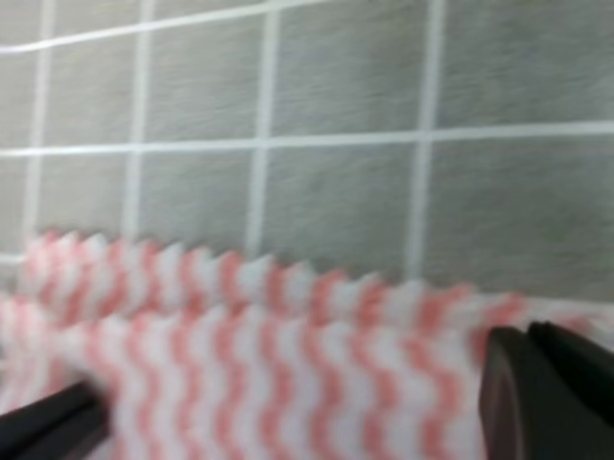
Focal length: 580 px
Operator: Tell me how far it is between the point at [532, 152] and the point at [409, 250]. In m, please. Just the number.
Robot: 0.036
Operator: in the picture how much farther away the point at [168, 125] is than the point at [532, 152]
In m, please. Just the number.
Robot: 0.049
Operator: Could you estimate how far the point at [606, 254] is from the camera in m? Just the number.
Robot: 0.125
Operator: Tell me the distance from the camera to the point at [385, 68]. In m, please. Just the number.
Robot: 0.149
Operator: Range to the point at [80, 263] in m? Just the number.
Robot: 0.196
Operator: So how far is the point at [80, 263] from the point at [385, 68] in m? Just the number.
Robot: 0.117
